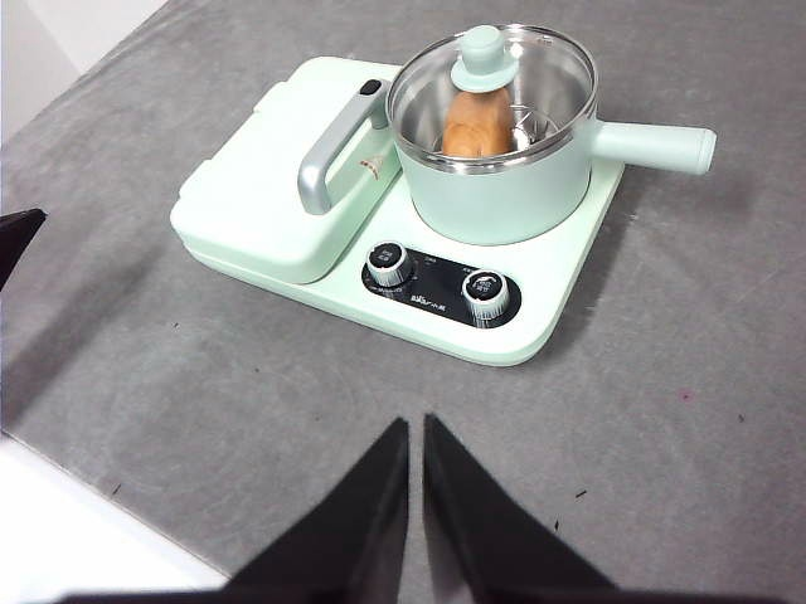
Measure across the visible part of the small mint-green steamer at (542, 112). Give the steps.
True span ≈ 14.9 cm
Edges: (510, 26), (577, 204)
Span in pixels = √((577 - 510)² + (204 - 26)²) = 190 px
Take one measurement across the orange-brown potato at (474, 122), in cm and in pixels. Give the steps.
True span ≈ 5.0 cm
Edges: (446, 122), (511, 122)
Span in pixels = 511 - 446 = 65 px
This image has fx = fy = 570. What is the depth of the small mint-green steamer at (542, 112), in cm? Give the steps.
Distance from the camera = focal length × true span / span in pixels = 570 × 14.9 / 190 = 44.7 cm
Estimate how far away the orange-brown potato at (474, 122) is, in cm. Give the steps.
Distance from the camera = focal length × true span / span in pixels = 570 × 5.0 / 65 = 43.8 cm
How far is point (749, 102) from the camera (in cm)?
56.3
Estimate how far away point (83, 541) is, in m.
0.442
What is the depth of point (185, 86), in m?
0.802
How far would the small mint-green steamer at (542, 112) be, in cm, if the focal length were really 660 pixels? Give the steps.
Distance from the camera = focal length × true span / span in pixels = 660 × 14.9 / 190 = 51.8 cm
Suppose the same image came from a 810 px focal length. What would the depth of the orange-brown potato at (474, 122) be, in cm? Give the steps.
Distance from the camera = focal length × true span / span in pixels = 810 × 5.0 / 65 = 62.3 cm
